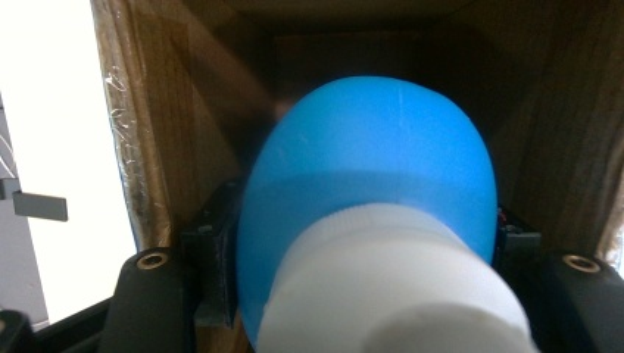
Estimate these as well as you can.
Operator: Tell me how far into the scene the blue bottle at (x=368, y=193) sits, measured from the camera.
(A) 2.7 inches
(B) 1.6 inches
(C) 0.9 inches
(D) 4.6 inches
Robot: A
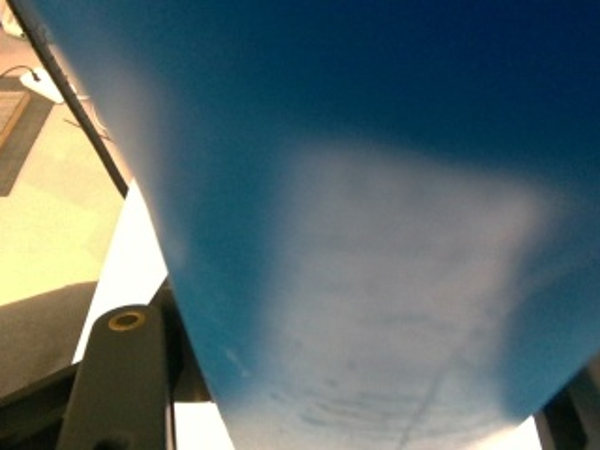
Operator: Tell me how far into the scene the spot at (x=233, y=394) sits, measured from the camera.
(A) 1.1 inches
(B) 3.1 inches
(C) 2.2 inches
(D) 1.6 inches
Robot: B
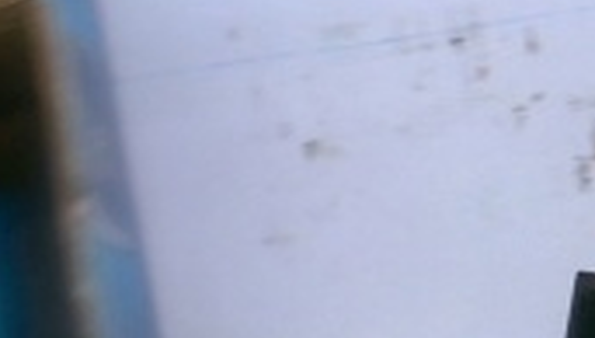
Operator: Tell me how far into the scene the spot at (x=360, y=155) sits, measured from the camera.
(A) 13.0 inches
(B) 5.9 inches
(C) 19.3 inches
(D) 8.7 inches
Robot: A
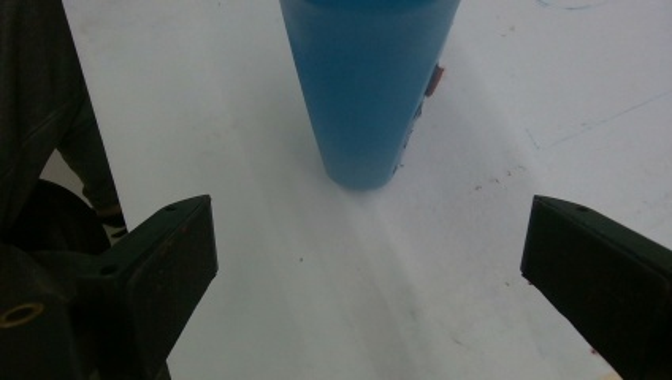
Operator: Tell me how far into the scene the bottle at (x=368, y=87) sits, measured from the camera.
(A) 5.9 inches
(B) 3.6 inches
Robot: B
